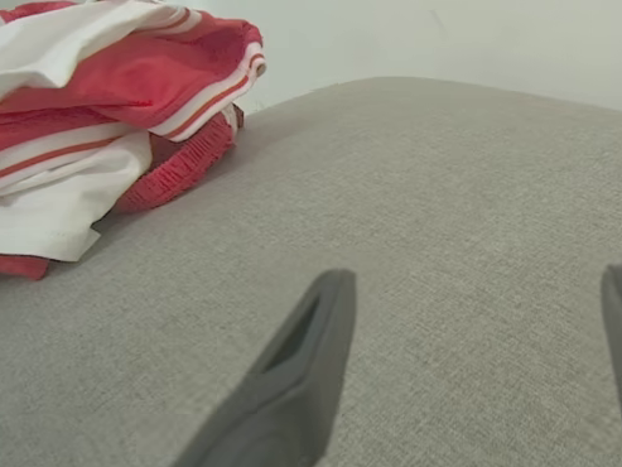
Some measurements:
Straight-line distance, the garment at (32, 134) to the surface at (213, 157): 97 mm.
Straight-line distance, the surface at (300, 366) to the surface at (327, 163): 311 mm.
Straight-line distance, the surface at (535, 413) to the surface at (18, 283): 306 mm.
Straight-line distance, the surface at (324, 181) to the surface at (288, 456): 294 mm.
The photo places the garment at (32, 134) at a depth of 382 mm.
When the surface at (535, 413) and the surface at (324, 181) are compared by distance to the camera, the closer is the surface at (535, 413).
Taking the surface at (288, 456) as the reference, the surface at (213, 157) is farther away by 345 mm.
